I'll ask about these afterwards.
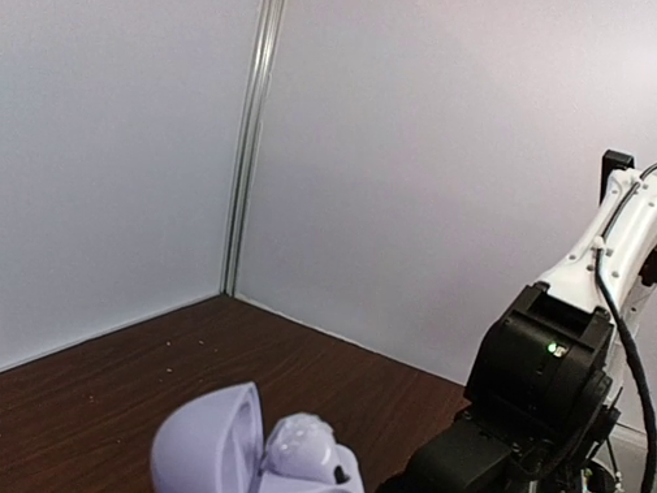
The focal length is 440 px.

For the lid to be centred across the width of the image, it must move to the right.
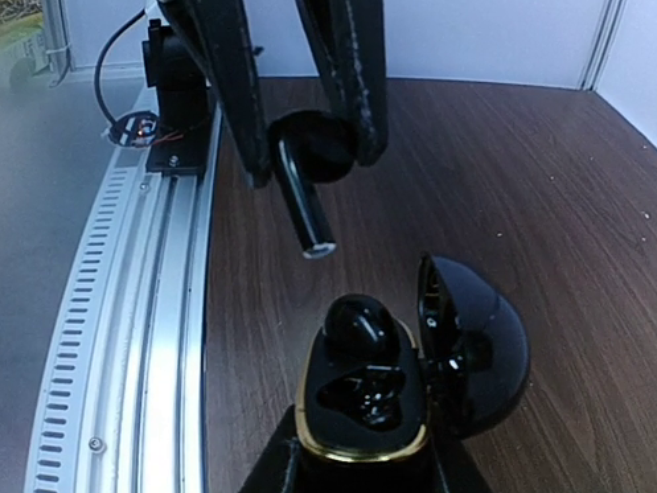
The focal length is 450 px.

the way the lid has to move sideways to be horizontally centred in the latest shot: left.
